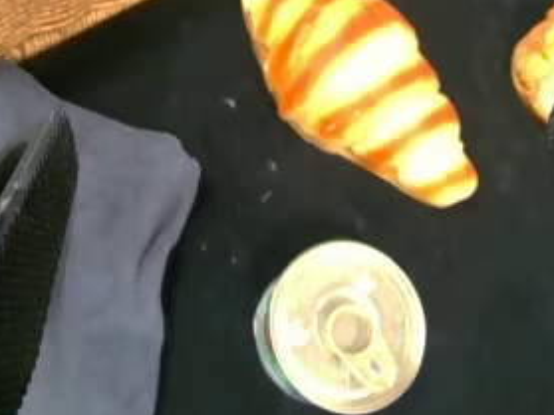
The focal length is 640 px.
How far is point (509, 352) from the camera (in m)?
0.308
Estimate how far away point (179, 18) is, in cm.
32.8
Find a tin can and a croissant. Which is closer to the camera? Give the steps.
Tin can: pixel (340, 328), depth ≈ 25.6 cm
Croissant: pixel (362, 82), depth ≈ 29.8 cm
Comparison: 25.6 < 29.8
Answer: tin can
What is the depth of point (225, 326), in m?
0.278
